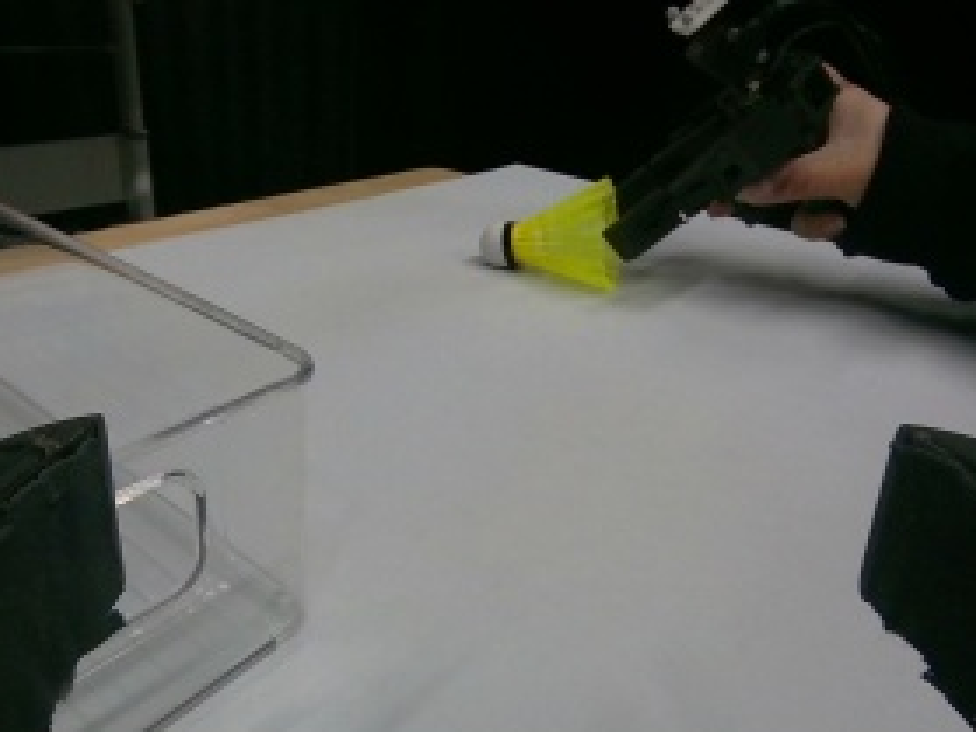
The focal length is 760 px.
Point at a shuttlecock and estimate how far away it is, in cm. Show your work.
Pixel: (557, 243)
Endpoints: (480, 246), (602, 234)
Size in the image = √((602 − 480)² + (246 − 234)²) = 123 px
Physical size ≈ 7.2 cm
Distance = focal length × physical size / size in the image = 760 × 7.2 / 123 = 44.5 cm
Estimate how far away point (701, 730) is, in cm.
18.9
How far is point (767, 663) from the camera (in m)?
0.209
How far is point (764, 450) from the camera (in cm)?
30.8
